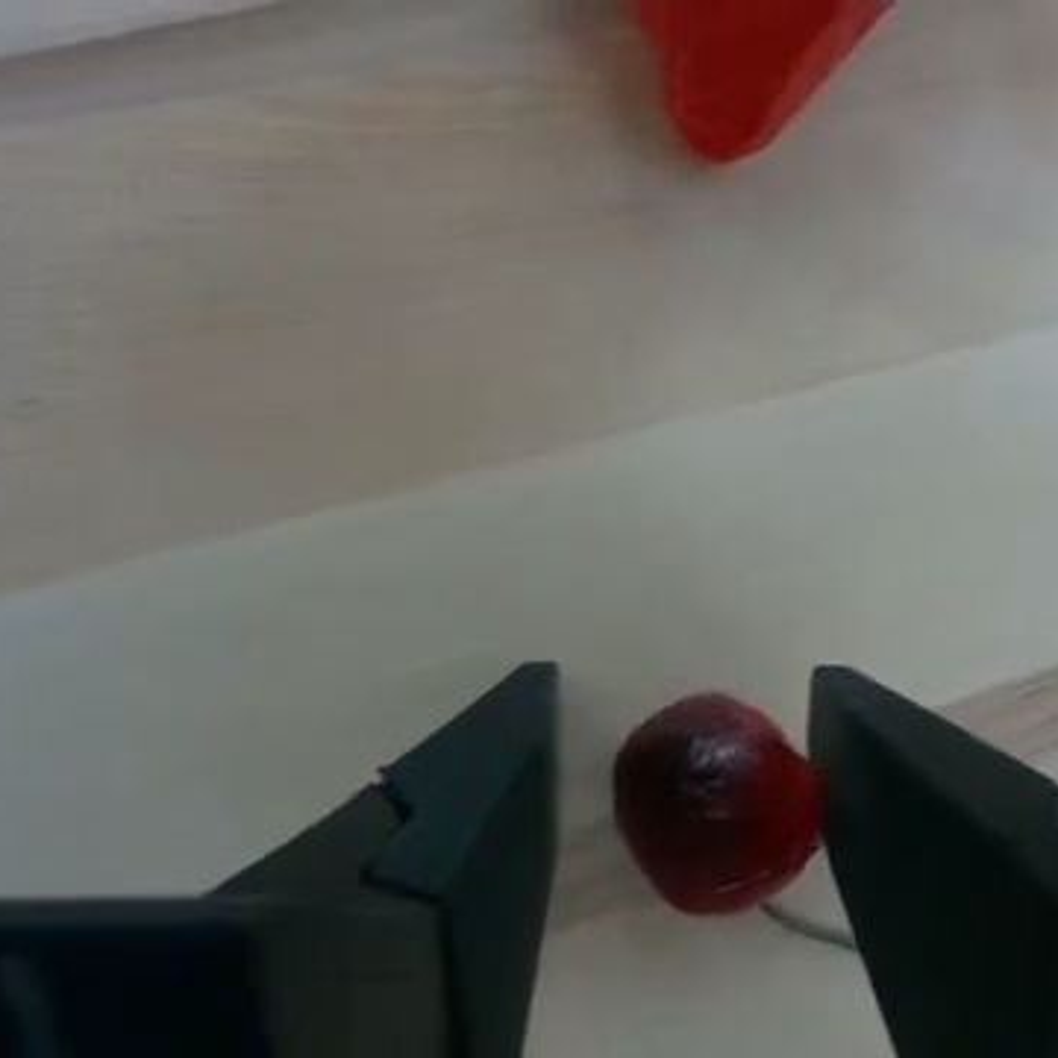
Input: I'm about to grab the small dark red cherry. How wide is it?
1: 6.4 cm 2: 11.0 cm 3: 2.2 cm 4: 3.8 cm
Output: 3: 2.2 cm
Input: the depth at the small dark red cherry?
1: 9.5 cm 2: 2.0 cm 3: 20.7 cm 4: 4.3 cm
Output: 1: 9.5 cm
